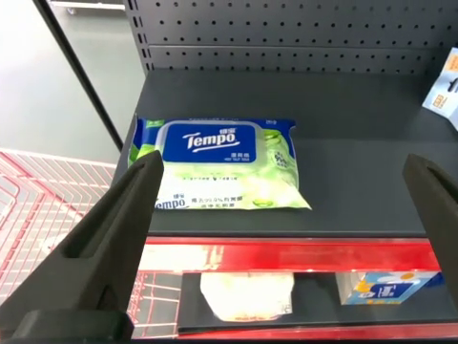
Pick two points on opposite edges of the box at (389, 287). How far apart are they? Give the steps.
Actual size ≈ 15.6 cm
Edge pixels: (338, 288), (421, 287)
Apparent size = sqrt((421 - 338)^2 + (288 - 287)^2) = 83 px
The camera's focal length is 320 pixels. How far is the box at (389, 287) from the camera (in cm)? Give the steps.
Distance from the camera = focal length * actual size / apparent size = 320 * 15.6 / 83 = 60.1 cm
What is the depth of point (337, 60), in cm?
48.4
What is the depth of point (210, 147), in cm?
32.5
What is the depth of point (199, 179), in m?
0.309
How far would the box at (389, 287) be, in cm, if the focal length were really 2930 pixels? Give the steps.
Distance from the camera = focal length * actual size / apparent size = 2930 * 15.6 / 83 = 550.7 cm
